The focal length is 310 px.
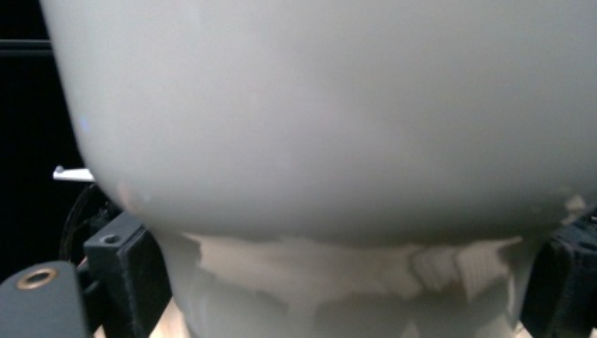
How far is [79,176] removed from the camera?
1.053ft

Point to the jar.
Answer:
(324,127)
